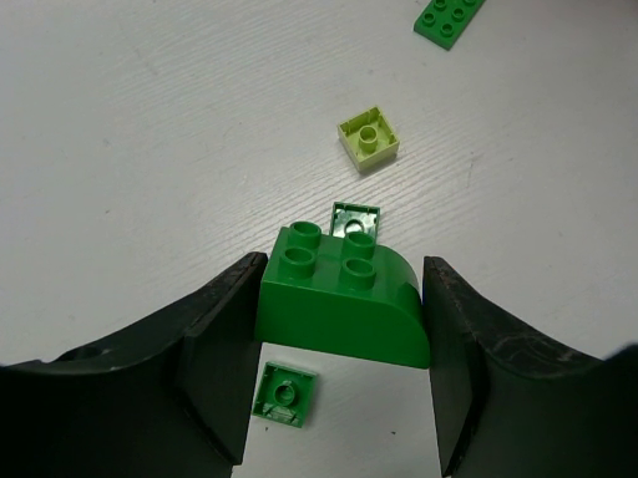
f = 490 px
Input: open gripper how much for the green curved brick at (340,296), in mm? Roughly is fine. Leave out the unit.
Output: 43
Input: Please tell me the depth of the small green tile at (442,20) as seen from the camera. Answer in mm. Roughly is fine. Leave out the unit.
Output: 368
